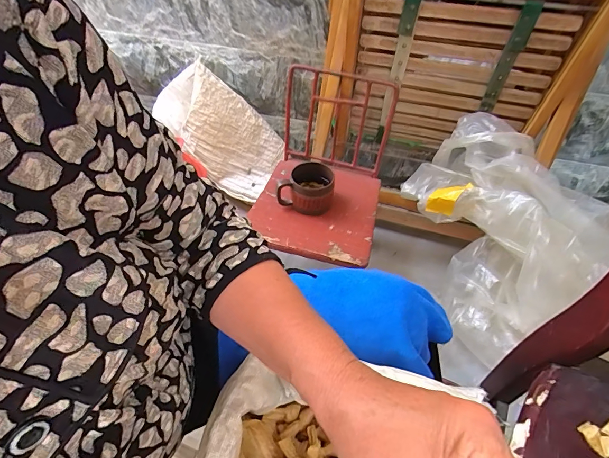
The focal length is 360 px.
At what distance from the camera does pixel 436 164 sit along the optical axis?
3.050ft

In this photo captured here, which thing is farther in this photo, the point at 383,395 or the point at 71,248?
the point at 383,395

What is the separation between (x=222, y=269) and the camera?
275 mm

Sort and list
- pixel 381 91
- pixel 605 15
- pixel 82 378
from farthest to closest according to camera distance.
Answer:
pixel 381 91
pixel 605 15
pixel 82 378

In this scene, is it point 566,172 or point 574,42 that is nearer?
point 574,42

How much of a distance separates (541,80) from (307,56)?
1.910 ft

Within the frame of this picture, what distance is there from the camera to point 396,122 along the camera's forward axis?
99.1 centimetres

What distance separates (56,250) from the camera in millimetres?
154

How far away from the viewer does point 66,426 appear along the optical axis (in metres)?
0.169

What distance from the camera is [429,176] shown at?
0.894 m

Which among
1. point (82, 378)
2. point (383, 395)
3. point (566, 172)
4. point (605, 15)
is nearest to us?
point (82, 378)

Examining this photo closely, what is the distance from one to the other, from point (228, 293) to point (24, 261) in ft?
0.468

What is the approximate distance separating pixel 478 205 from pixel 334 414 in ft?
2.288

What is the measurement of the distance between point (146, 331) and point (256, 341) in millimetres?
77

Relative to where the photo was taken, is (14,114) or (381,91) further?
(381,91)

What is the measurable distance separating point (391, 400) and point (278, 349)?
75 millimetres

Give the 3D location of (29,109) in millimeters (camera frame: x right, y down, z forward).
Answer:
(-116, -50, 147)

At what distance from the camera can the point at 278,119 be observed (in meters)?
1.200

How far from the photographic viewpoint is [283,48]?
3.351ft

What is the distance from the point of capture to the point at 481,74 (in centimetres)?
81.5

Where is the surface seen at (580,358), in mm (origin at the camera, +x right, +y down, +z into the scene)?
(295, 138, 399)

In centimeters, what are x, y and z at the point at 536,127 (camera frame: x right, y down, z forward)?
(56.3, -24.6, 88.8)

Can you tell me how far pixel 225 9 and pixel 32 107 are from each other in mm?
998
